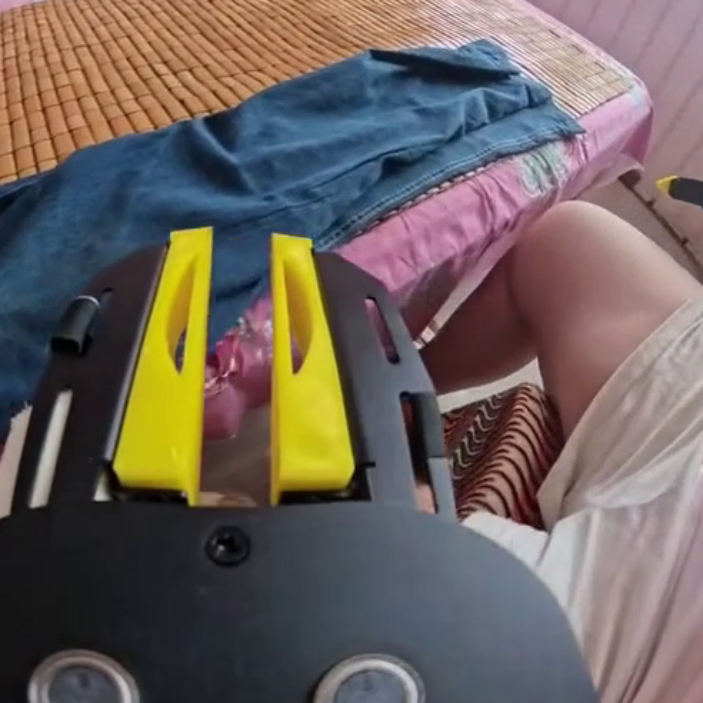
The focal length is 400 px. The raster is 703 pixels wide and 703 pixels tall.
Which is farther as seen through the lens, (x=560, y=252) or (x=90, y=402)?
(x=560, y=252)

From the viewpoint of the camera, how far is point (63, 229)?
11.92 inches

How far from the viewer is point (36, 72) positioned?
40.1 cm

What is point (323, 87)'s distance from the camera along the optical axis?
467mm

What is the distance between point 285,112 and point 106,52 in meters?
0.38

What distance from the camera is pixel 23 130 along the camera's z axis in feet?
1.18

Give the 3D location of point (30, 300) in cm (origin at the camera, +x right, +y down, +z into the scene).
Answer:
(-27.2, -2.8, 27.3)

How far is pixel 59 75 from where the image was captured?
0.41 meters

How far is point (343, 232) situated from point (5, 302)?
1.116 ft

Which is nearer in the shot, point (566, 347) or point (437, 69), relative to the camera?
point (566, 347)

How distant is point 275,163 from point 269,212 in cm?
7.3

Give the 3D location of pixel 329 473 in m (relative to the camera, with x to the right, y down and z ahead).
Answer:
(-0.003, 0.022, 0.072)

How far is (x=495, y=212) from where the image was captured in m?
0.54

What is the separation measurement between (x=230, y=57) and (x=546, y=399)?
671 millimetres

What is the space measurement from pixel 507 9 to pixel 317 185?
118.8 cm

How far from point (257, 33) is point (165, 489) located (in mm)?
799

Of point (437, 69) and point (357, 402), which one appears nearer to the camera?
point (357, 402)

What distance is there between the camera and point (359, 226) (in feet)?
1.37

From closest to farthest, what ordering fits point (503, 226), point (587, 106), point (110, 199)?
point (110, 199)
point (503, 226)
point (587, 106)

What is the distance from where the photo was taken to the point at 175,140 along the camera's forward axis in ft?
1.26

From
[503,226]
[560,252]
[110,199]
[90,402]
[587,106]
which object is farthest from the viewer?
[587,106]

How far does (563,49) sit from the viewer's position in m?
0.91

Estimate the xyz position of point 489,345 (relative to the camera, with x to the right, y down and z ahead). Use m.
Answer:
(0.216, -0.002, 0.638)
